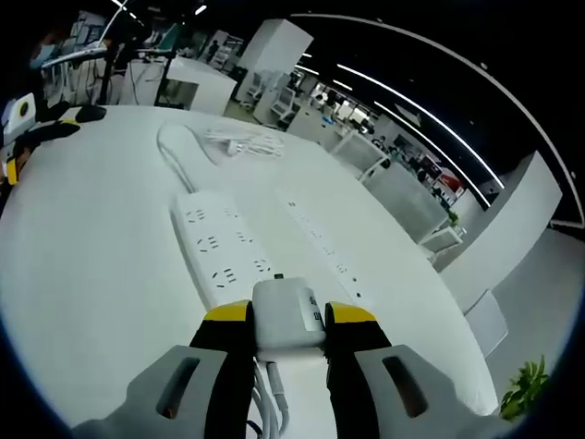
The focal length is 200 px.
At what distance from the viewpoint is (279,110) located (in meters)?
3.03

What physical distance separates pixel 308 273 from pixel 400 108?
16.528 ft

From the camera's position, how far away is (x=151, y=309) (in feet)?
0.47

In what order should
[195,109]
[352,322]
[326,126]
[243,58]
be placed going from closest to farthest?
[352,322] < [195,109] < [326,126] < [243,58]

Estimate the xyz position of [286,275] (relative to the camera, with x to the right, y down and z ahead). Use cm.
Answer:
(-0.9, 8.2, 27.5)

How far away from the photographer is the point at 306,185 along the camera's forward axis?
0.55 meters

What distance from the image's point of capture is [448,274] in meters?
1.77

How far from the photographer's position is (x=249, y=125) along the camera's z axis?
69.8cm

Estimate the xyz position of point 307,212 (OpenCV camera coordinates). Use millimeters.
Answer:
(33, -17, 440)

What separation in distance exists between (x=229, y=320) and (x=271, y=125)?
3.66 meters

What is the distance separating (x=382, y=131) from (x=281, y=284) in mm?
5155

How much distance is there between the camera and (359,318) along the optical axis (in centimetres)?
8.6

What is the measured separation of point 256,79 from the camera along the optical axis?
3393 millimetres

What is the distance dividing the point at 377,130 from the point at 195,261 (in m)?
5.14

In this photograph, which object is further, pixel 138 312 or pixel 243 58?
pixel 243 58

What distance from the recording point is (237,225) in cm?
26.2

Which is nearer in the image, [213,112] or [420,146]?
[213,112]

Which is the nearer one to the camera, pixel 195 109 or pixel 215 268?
pixel 215 268

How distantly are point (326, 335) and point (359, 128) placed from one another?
5.17m

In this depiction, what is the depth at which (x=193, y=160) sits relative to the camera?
0.35m

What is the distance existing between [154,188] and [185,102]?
202.8cm

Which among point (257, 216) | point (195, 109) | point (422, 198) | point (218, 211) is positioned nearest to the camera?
point (218, 211)

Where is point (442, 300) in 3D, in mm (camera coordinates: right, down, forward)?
(555, 300, 520)
